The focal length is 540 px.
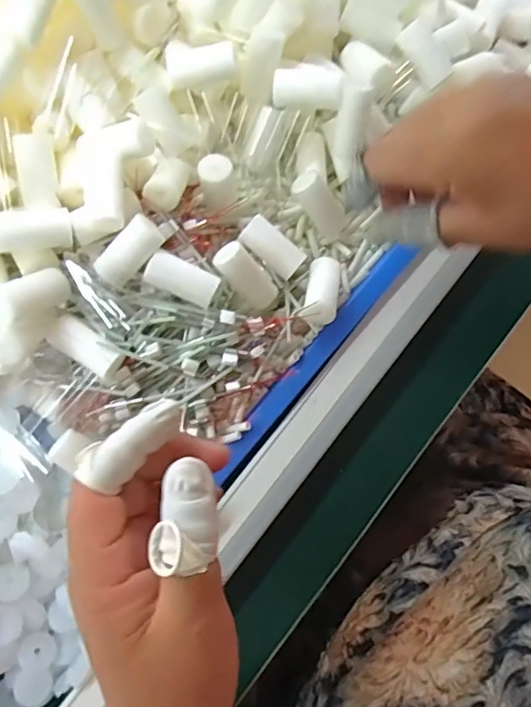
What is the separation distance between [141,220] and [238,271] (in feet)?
0.20

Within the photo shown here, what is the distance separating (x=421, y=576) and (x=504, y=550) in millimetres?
82

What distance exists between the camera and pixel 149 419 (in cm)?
22.2

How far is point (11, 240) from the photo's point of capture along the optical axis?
0.28 meters

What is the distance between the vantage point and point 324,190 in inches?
13.49

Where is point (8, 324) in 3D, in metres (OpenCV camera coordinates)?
(-0.128, -0.014, 0.268)

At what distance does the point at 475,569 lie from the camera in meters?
0.28

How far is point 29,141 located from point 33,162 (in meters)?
0.01

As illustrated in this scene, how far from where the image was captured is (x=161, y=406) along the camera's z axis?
0.23 metres

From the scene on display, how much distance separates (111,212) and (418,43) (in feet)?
0.73

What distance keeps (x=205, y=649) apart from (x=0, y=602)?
16.8cm

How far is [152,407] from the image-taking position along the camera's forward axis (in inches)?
8.92

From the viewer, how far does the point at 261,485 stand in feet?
1.11

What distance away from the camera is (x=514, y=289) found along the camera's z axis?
1.173 ft

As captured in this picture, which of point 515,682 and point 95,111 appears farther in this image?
point 95,111

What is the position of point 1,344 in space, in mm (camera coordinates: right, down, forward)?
(-134, -4, 272)

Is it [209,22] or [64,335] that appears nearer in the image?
[64,335]

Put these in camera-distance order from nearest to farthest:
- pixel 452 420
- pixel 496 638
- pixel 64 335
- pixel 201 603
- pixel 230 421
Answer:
pixel 201 603, pixel 496 638, pixel 64 335, pixel 230 421, pixel 452 420

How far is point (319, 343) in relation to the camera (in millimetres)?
342

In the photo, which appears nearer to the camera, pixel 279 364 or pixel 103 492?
pixel 103 492

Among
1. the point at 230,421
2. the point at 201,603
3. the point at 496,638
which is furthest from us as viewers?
the point at 230,421

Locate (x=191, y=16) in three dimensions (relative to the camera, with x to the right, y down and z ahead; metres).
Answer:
(-0.046, -0.210, 0.334)

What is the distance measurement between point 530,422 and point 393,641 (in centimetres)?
27.7
